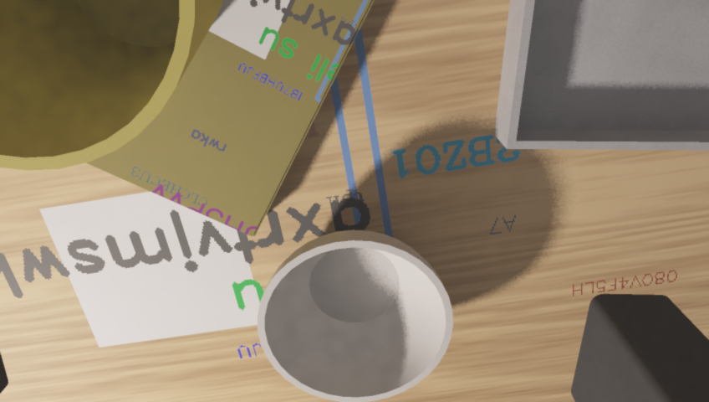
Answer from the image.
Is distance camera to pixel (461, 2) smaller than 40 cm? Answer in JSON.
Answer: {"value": true}
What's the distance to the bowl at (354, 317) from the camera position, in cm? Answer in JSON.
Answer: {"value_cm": 26.3}
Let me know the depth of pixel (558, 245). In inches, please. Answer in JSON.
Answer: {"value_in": 10.0}
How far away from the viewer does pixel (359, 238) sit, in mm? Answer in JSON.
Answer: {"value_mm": 213}
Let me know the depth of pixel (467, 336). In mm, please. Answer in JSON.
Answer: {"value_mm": 273}
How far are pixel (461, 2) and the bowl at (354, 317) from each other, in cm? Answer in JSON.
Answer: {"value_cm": 14.8}
